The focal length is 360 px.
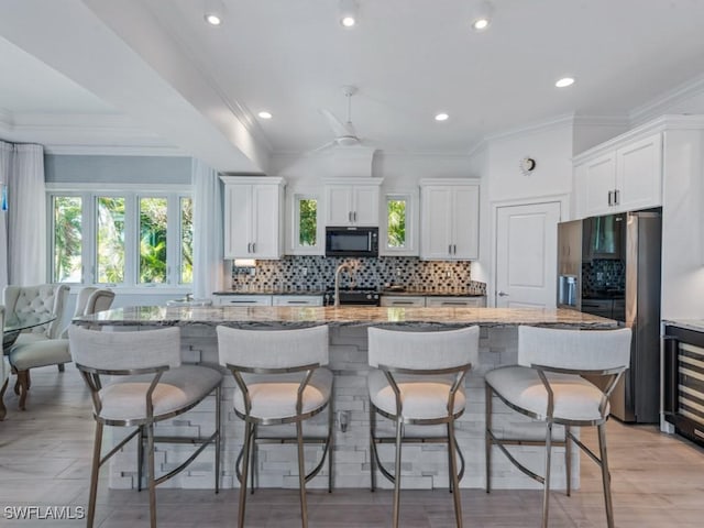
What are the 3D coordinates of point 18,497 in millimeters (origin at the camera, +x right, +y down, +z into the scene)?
(-1894, 1326, 2053)

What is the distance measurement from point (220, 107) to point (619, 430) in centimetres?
428

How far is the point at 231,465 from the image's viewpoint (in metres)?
2.14

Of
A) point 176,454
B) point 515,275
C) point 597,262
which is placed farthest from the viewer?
point 515,275

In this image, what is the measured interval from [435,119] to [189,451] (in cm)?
368

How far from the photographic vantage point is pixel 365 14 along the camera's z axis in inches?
86.2

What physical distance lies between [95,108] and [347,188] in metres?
3.11

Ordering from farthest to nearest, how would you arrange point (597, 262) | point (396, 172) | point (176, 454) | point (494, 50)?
1. point (396, 172)
2. point (597, 262)
3. point (494, 50)
4. point (176, 454)

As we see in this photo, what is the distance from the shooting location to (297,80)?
3.03 metres

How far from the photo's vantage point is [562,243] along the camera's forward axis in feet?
11.6

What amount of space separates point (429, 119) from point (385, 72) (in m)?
1.16

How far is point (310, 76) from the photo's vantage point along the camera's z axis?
2.95 meters

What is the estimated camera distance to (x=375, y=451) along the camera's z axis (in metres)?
2.02

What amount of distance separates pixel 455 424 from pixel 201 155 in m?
3.62

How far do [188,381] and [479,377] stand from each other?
163 centimetres

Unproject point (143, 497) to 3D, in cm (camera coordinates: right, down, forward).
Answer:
(-118, 132, 204)

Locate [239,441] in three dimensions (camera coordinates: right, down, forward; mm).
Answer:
(-665, 1047, 2133)

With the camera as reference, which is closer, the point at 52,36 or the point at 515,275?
the point at 52,36

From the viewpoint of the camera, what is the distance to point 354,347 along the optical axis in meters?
2.14

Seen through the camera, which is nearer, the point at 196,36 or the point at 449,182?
the point at 196,36

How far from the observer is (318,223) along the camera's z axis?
4.97 m

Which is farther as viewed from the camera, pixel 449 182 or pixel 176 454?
pixel 449 182

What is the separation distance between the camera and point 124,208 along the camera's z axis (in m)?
5.07
